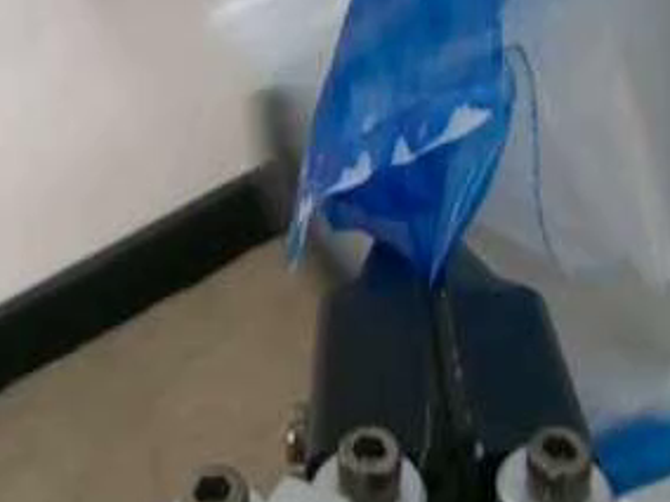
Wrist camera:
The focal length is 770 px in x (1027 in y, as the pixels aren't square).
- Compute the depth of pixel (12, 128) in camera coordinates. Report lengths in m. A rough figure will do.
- It's about 0.51 metres away.
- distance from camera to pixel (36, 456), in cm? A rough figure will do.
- 55 centimetres.
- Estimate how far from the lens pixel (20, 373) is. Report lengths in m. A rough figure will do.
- 0.60 metres from the camera.
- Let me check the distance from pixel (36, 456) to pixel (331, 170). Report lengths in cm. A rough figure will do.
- Roughly 48 centimetres.
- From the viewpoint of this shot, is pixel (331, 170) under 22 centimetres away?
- Yes.
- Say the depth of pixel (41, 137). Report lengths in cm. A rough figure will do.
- Maybe 53 centimetres.
